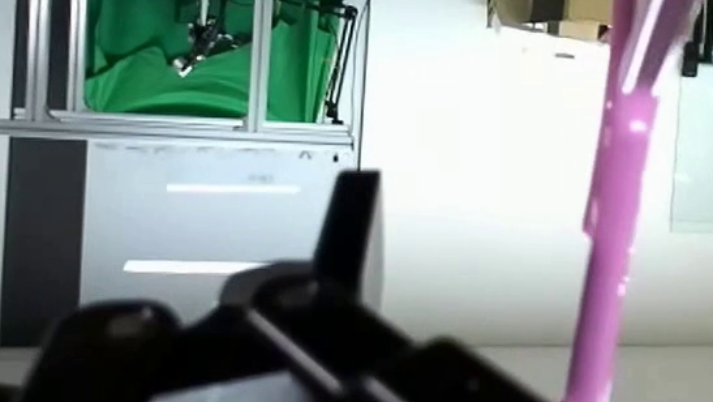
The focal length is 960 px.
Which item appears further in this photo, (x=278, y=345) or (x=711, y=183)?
(x=711, y=183)

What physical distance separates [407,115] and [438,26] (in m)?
0.42

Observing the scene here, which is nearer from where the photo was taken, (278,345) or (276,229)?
(278,345)

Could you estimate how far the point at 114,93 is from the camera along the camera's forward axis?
4109 millimetres

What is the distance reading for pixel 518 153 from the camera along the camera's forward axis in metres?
4.30

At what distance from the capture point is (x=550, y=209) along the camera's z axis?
14.315 ft

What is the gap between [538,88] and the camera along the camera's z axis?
425.1cm

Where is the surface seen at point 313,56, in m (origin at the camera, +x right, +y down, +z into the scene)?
(-0.170, -0.585, 3.872)

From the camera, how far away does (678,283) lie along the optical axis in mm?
4607

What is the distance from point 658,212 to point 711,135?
0.45 meters

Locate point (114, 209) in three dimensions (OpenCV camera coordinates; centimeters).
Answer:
(-102.0, 2.6, 424.7)

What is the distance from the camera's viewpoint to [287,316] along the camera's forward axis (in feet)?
0.38

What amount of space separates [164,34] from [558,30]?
64.14 inches

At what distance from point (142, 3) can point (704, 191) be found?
107.41 inches

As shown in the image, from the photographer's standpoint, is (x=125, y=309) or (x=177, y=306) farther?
(x=177, y=306)

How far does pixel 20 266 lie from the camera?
4272 mm

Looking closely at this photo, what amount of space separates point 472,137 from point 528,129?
26.1 centimetres

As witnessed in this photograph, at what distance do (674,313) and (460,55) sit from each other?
168.6 cm

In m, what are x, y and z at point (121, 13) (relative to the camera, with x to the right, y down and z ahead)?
(-0.959, -0.777, 4.019)

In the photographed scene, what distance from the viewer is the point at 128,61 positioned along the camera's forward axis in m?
4.07

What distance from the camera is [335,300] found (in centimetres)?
11.9
